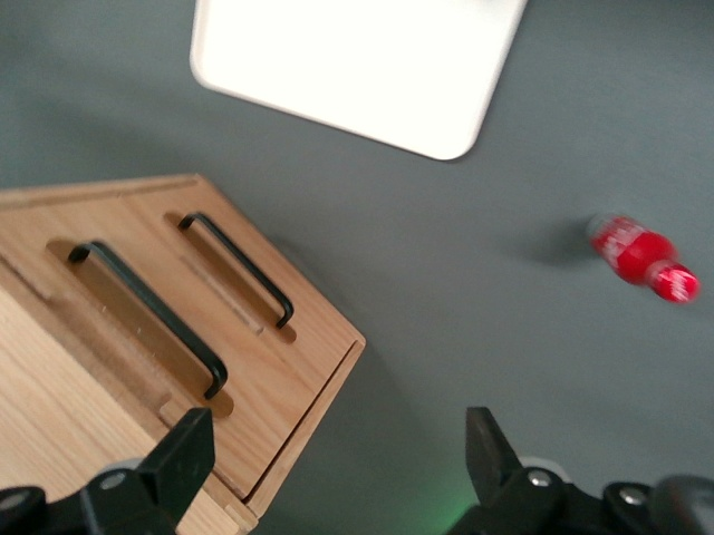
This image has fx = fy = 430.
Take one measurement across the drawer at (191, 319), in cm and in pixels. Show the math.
Real size ≈ 33.8 cm
Edge pixels: (60, 187), (307, 436)
Size in pixels = √((307 - 60)² + (436 - 187)²) = 351 px
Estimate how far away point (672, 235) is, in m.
0.48
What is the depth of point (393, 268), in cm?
58.0
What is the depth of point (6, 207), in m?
0.35
